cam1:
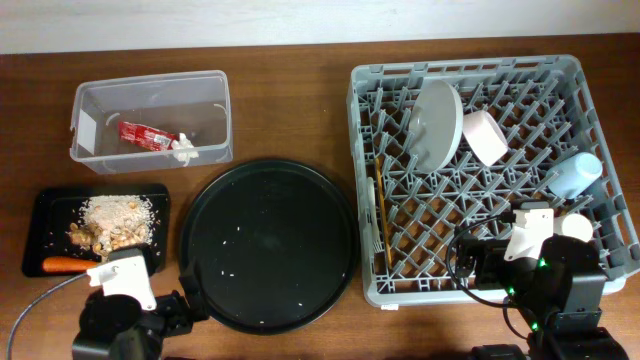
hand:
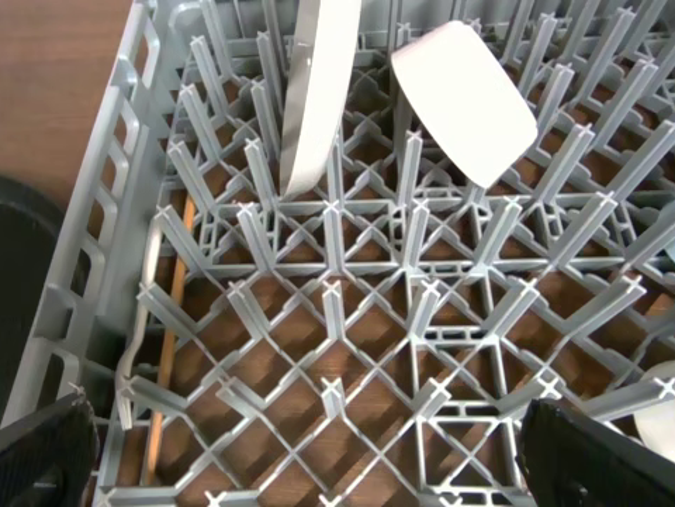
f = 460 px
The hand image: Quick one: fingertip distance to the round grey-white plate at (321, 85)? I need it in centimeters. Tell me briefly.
The fingertips are 18cm from the round grey-white plate at (321, 85).
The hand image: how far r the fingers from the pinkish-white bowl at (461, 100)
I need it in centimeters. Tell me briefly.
It's 24cm.
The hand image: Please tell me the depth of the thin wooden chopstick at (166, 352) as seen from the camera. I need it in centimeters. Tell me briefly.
Close to 33cm.
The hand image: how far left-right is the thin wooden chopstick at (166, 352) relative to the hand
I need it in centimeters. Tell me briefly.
Approximately 10cm to the left.
